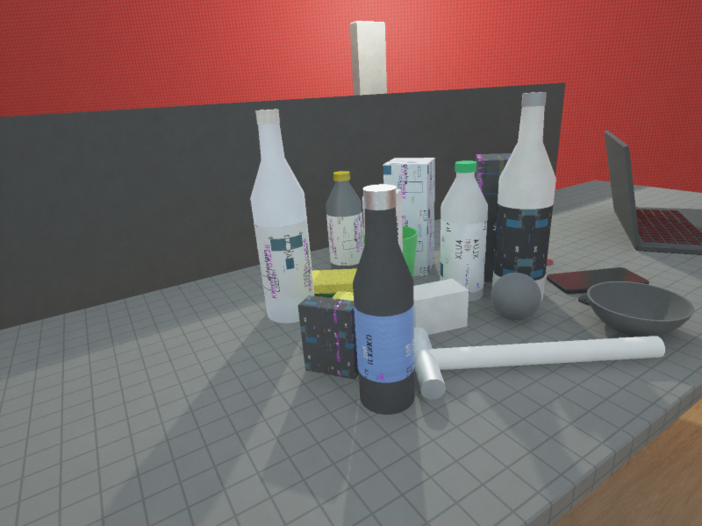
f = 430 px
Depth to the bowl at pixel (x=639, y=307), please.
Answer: About 59.9 cm.
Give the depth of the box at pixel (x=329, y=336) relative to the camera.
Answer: About 49.3 cm.
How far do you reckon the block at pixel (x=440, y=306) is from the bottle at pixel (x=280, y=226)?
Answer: About 24.4 cm.
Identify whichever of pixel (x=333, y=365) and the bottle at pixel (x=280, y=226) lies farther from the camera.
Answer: The bottle at pixel (x=280, y=226).
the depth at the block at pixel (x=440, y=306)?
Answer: About 57.8 cm.
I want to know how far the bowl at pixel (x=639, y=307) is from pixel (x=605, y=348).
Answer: About 15.4 cm.
